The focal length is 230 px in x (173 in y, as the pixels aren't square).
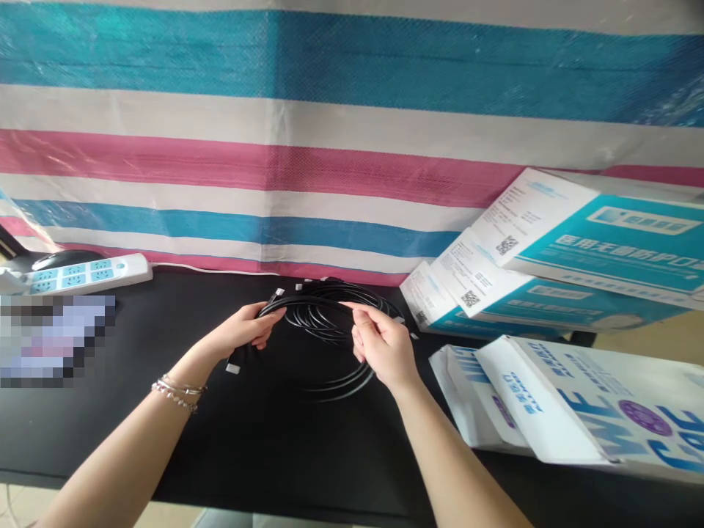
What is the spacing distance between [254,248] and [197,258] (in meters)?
0.136

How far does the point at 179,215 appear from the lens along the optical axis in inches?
12.65

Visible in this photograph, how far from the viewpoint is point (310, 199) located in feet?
1.163

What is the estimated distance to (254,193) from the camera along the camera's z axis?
1.033 feet

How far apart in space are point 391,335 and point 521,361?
0.471ft

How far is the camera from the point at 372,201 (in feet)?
1.240

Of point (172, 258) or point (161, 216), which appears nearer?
point (161, 216)

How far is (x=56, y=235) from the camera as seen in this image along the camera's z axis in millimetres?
307

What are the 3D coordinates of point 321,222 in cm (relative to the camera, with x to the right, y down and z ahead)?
(-5.1, -9.3, 39.8)

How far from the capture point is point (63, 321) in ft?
0.737

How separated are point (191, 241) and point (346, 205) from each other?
0.969 feet

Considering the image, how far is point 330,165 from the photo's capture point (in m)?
0.322

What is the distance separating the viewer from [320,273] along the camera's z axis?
495 mm

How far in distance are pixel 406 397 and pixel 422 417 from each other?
0.076ft

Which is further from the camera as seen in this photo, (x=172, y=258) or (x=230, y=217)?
(x=172, y=258)

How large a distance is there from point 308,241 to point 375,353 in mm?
264

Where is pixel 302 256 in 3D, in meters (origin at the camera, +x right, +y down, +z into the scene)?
(-0.097, -0.021, 0.454)

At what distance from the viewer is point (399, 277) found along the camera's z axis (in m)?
0.546

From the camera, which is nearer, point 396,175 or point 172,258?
point 396,175

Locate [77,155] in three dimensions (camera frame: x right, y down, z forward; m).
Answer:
(-0.360, -0.197, 0.211)

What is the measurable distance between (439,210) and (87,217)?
59.9cm
